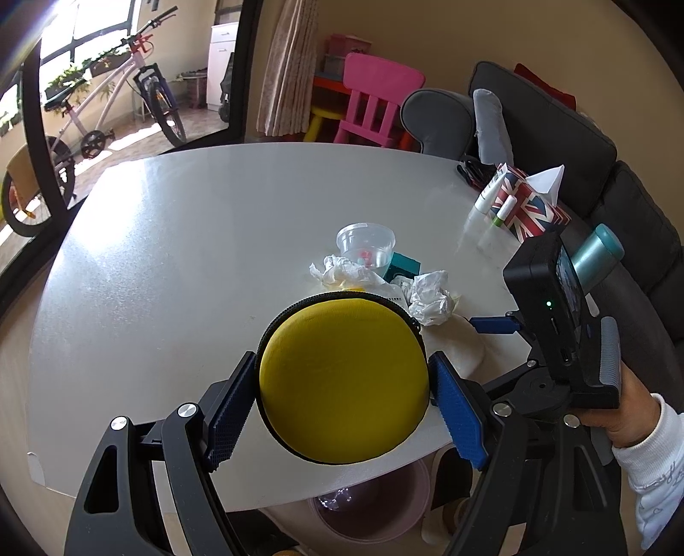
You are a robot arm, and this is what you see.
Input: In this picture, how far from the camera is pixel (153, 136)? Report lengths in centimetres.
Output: 127.5
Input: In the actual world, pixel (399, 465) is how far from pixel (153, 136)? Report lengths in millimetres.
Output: 2206
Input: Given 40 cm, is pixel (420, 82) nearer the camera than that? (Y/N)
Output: N
